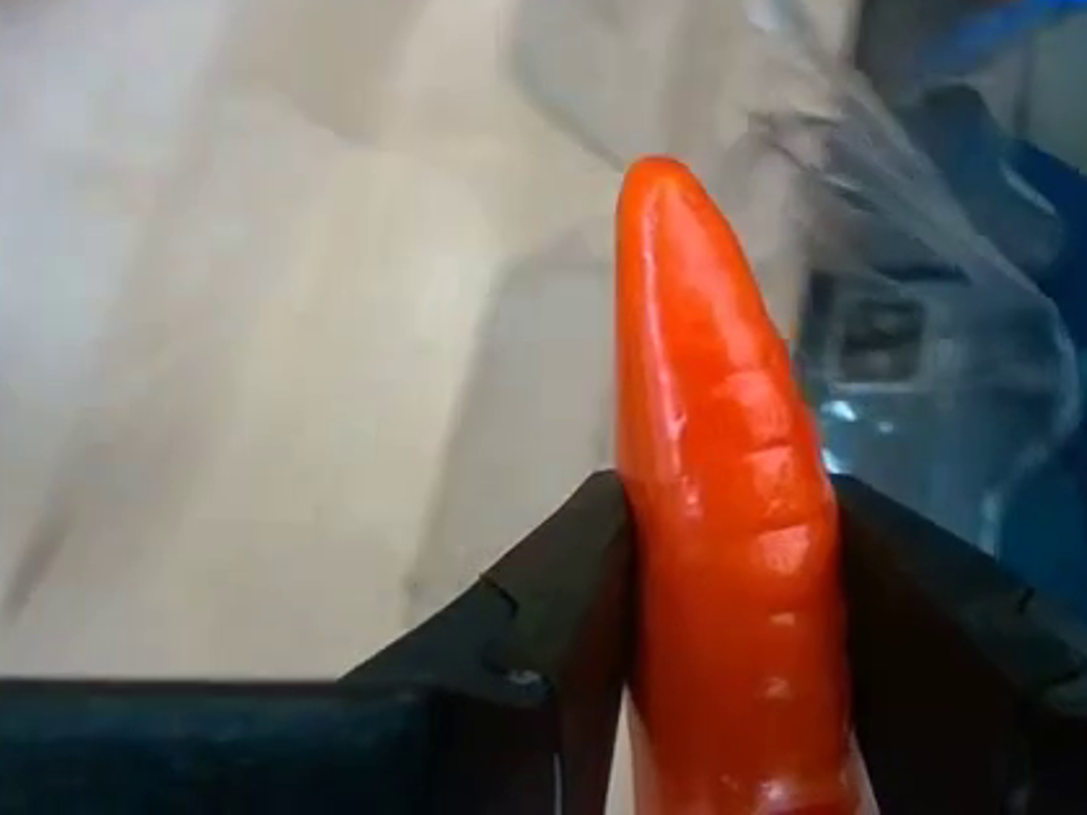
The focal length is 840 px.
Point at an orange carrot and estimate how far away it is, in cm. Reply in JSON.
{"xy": [731, 505], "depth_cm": 8.5}
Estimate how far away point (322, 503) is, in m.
0.229
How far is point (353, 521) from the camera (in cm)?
23.4
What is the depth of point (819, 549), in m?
0.085
